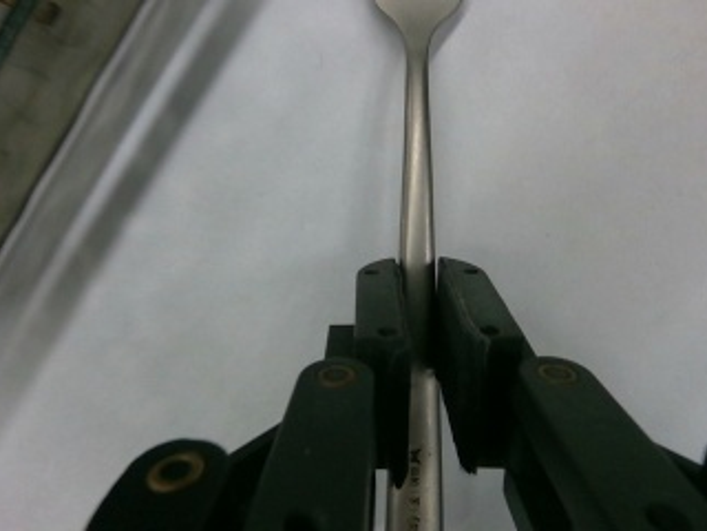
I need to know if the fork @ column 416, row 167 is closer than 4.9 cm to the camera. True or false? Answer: False
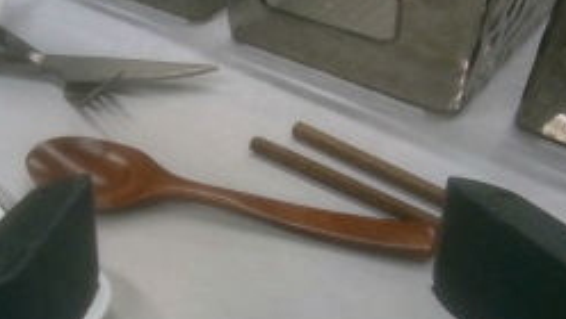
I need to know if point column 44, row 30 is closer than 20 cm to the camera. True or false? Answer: False
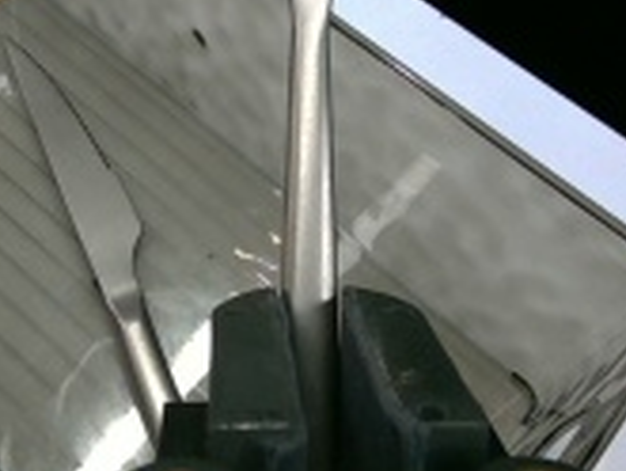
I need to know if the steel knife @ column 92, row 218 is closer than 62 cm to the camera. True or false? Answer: True
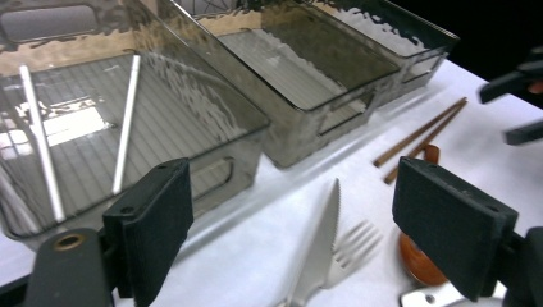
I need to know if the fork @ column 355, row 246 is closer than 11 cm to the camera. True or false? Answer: False
